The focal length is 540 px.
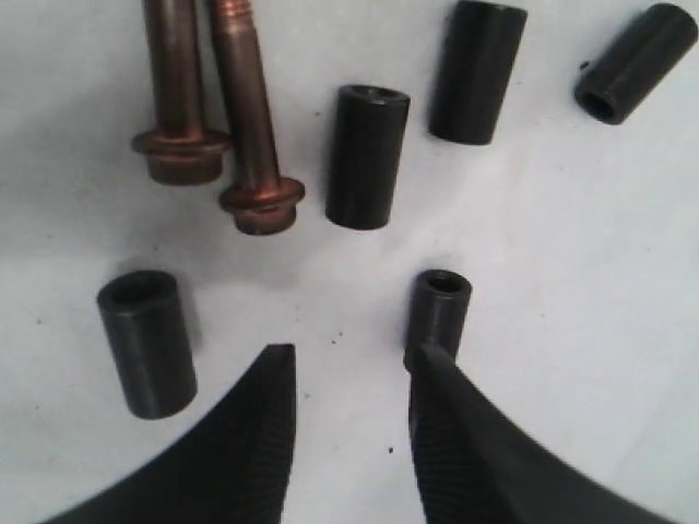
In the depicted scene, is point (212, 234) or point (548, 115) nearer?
point (212, 234)

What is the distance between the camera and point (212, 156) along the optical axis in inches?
4.48

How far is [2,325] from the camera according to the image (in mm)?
124

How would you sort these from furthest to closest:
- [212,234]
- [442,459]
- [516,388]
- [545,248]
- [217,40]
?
1. [516,388]
2. [545,248]
3. [212,234]
4. [217,40]
5. [442,459]

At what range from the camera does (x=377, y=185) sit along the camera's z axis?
13.4 centimetres

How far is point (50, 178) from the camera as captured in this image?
0.115 m

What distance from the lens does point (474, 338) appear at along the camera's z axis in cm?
20.0

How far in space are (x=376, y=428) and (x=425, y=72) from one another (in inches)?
4.99

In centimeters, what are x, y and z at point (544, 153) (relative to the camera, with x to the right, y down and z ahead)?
(6.2, -2.7, 17.3)

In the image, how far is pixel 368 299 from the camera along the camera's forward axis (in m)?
0.169

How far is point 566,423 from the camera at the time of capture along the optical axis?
0.256 meters

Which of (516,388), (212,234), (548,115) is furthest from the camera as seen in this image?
(516,388)

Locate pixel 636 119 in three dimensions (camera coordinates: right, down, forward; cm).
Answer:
(9.7, -4.0, 18.4)

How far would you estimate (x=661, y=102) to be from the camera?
0.609 ft

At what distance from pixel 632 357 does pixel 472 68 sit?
189 millimetres

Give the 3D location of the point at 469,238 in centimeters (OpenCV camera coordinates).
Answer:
(3.9, 0.0, 17.6)

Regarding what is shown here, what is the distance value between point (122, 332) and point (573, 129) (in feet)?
0.475

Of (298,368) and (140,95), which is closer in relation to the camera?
(140,95)

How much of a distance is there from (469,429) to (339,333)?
0.091 m

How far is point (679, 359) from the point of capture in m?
0.276

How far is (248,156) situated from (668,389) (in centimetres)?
27.0

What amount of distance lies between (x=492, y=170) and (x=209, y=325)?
9.6 cm
